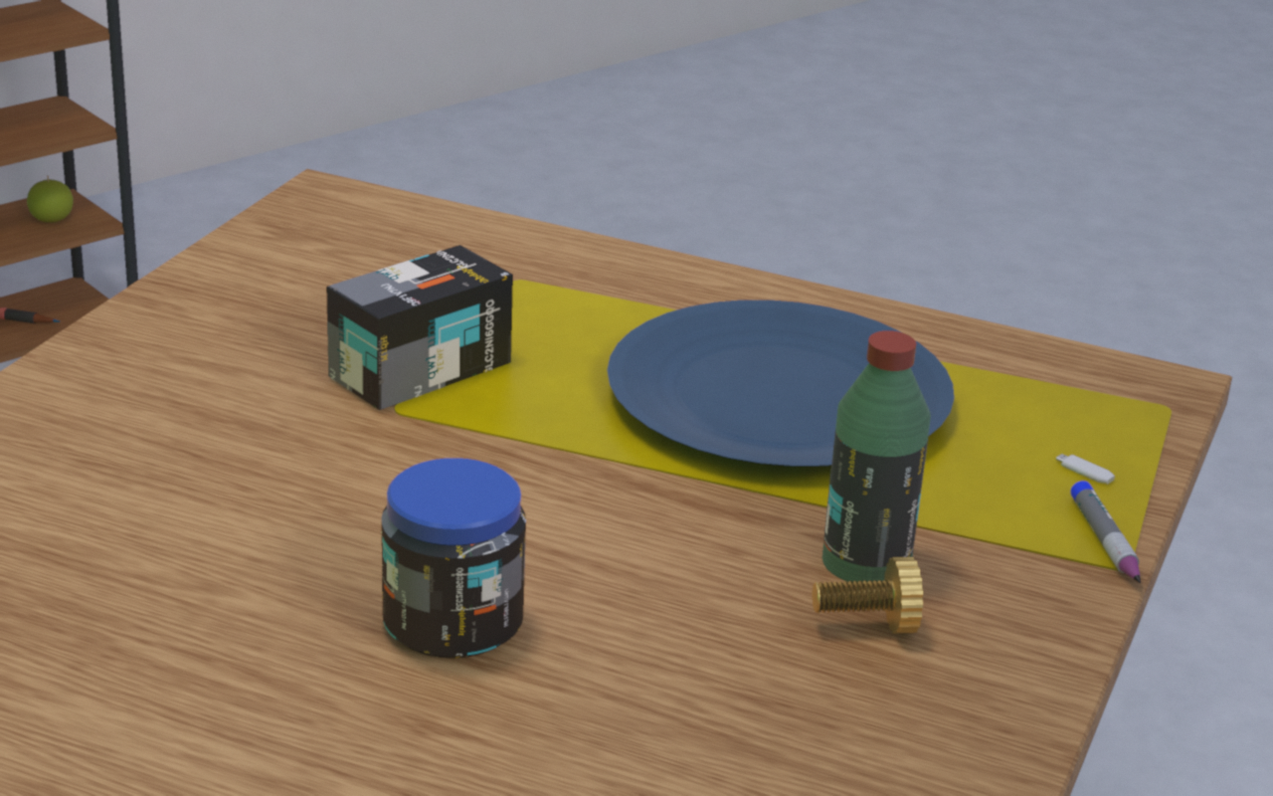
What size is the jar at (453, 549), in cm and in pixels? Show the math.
Actual span: about 12.2 cm
Endpoints: (453, 458), (453, 657)
Apparent span = 657 - 458 = 199 px
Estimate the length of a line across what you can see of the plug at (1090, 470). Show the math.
Actual span: about 4.2 cm
Endpoints: (1059, 456), (1111, 480)
Apparent span = sqrt((1111 - 1059)^2 + (480 - 456)^2) = 57 px
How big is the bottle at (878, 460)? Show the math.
Actual span: about 16.8 cm
Endpoints: (865, 580), (893, 331)
Apparent span = sqrt((893 - 865)^2 + (580 - 331)^2) = 251 px
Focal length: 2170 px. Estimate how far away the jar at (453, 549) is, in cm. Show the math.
Distance from the camera = focal length * actual span / apparent span = 2170 * 12.2 / 199 = 133.0 cm
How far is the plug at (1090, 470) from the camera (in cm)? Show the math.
Distance from the camera = focal length * actual span / apparent span = 2170 * 4.2 / 57 = 159.9 cm
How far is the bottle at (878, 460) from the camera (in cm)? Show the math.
Distance from the camera = focal length * actual span / apparent span = 2170 * 16.8 / 251 = 145.2 cm
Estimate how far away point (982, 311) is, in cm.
372.2
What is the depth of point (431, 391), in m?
1.617
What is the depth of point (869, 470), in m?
1.379
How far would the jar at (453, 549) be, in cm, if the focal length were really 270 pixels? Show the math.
Distance from the camera = focal length * actual span / apparent span = 270 * 12.2 / 199 = 16.6 cm
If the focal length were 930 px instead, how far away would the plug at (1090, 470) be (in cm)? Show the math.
Distance from the camera = focal length * actual span / apparent span = 930 * 4.2 / 57 = 68.5 cm
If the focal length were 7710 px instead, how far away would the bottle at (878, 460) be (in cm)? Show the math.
Distance from the camera = focal length * actual span / apparent span = 7710 * 16.8 / 251 = 516.0 cm
